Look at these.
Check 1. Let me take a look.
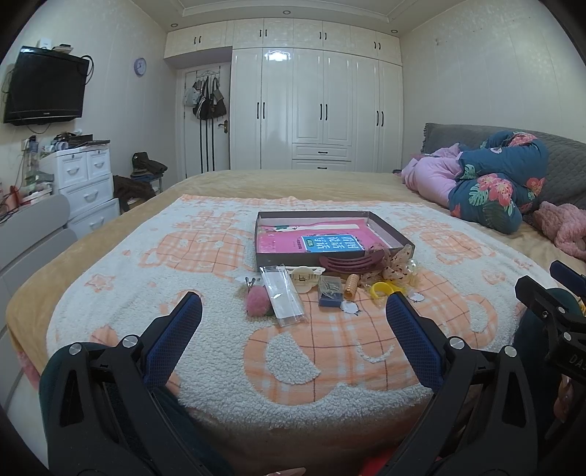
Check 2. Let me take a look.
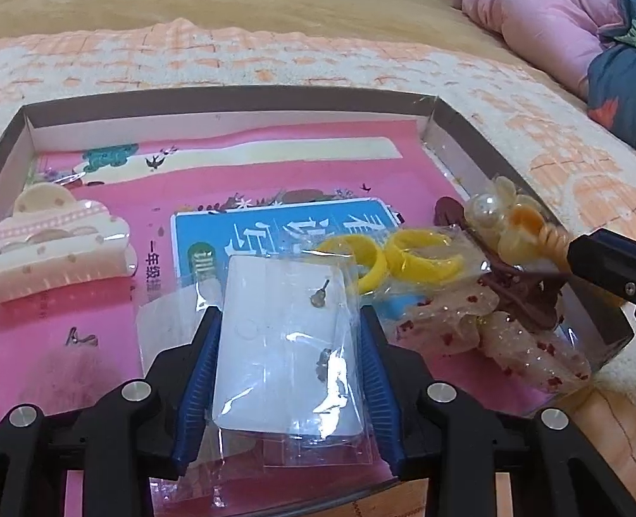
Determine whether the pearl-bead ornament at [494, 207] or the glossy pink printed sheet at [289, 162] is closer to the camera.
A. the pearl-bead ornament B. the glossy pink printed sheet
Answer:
A. the pearl-bead ornament
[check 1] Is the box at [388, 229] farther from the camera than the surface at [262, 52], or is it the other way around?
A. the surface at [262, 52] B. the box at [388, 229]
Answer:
A. the surface at [262, 52]
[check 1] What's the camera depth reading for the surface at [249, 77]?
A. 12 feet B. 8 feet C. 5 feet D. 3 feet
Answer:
B. 8 feet
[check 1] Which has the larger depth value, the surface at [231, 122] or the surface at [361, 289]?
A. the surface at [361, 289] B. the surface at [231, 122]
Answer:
B. the surface at [231, 122]
